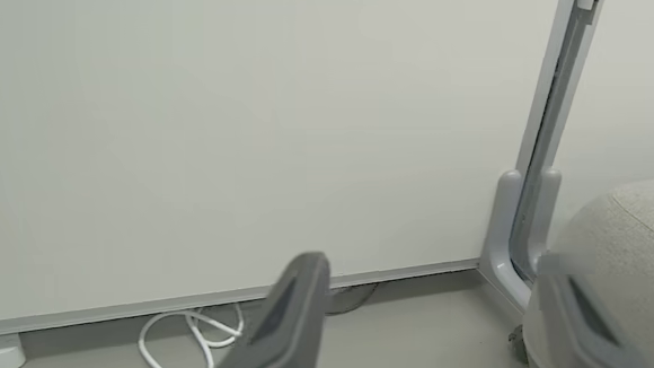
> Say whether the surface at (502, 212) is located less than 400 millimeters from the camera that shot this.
nope
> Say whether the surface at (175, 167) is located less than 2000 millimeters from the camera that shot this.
yep
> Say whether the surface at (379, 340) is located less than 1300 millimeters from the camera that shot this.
yep
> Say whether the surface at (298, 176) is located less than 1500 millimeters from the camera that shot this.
yep
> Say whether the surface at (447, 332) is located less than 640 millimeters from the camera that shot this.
nope
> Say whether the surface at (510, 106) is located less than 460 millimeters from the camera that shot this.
nope
